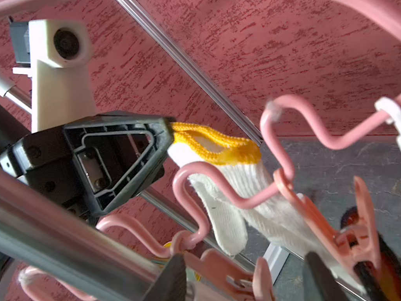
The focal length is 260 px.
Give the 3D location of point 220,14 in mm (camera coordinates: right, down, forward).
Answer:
(51, -313, 615)

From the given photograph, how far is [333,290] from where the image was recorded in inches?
2.89

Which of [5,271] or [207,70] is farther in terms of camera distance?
[207,70]

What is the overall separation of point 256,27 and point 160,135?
495 millimetres

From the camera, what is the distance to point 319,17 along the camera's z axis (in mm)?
442

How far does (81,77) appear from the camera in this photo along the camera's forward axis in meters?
0.228

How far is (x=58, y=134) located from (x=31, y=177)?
0.097 ft

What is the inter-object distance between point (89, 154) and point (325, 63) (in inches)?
20.02

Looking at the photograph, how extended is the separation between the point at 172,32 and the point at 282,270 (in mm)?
710

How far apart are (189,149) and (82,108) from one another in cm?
11.9

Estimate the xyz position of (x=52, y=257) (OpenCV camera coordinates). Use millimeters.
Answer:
(-50, 34, 105)

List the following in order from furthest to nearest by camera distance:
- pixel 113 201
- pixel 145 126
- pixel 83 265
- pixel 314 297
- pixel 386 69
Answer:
pixel 386 69 > pixel 113 201 > pixel 145 126 > pixel 83 265 > pixel 314 297

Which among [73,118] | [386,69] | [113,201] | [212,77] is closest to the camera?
[113,201]

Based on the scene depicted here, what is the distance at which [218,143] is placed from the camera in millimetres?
156

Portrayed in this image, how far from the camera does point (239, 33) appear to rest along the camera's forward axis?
628mm

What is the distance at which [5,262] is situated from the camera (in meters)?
0.279

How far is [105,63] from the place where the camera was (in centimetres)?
83.1

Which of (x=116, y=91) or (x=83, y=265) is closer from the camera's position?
(x=83, y=265)

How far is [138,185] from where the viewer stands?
202 mm

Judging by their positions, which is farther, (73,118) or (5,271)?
(5,271)

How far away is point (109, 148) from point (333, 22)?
1.442ft

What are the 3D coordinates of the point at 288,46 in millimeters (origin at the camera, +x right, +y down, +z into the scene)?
(201, -221, 555)

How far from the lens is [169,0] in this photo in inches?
27.74
